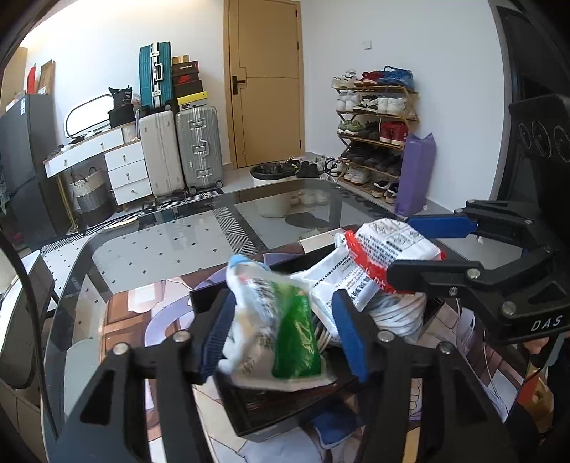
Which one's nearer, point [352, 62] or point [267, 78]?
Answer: point [352, 62]
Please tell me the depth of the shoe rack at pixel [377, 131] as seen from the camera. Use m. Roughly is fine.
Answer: 1.4m
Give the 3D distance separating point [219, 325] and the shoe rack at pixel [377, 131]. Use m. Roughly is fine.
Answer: 1.7m
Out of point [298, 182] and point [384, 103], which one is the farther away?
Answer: point [384, 103]
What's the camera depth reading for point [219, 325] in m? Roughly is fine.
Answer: 0.1m
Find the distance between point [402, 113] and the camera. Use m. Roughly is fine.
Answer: 1.1m
